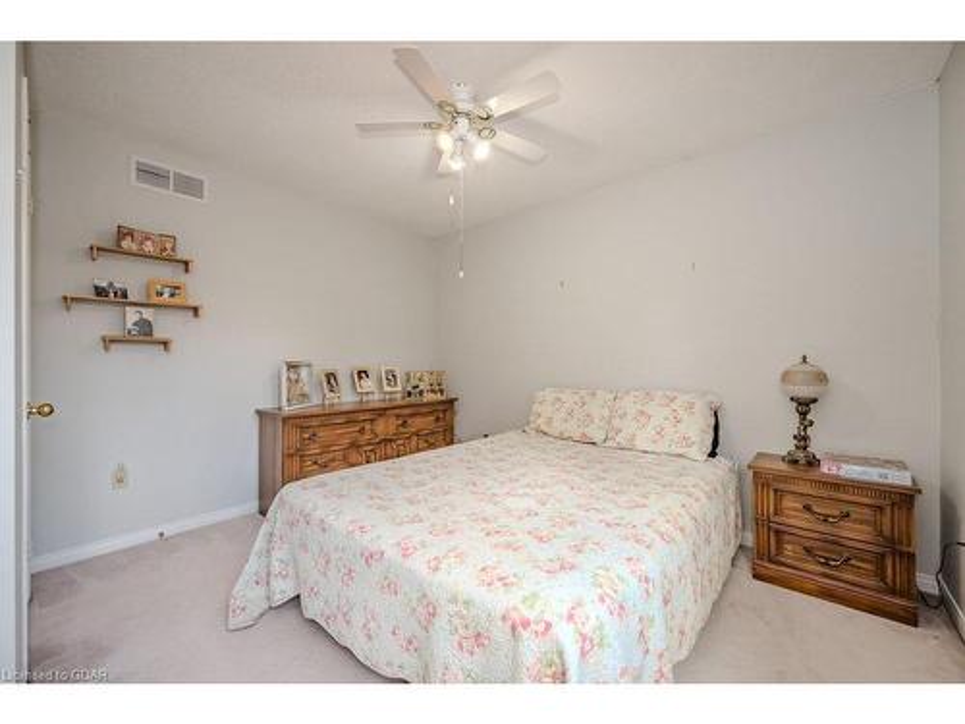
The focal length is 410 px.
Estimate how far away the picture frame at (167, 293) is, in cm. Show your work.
Endpoints: (146, 291), (187, 292)
Physical span ≈ 26.0 cm
Apparent span = √((187 - 146)² + (292 - 291)²) = 41 px
Distance = focal length × physical span / apparent span = 410 × 26.0 / 41 = 260.0 cm
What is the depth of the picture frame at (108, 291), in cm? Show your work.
Endpoints: (92, 288), (128, 291)
Physical span ≈ 21.8 cm
Apparent span = √((128 - 92)² + (291 - 288)²) = 36 px
Distance = focal length × physical span / apparent span = 410 × 21.8 / 36 = 248.3 cm
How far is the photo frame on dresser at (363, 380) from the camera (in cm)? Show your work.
Endpoints: (363, 367), (363, 396)
Physical span ≈ 27.2 cm
Apparent span = 396 - 367 = 29 px
Distance = focal length × physical span / apparent span = 410 × 27.2 / 29 = 384.6 cm
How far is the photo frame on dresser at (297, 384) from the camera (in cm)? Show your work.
Endpoints: (294, 360), (294, 408)
Physical span ≈ 38.2 cm
Apparent span = 408 - 360 = 48 px
Distance = focal length × physical span / apparent span = 410 × 38.2 / 48 = 326.3 cm
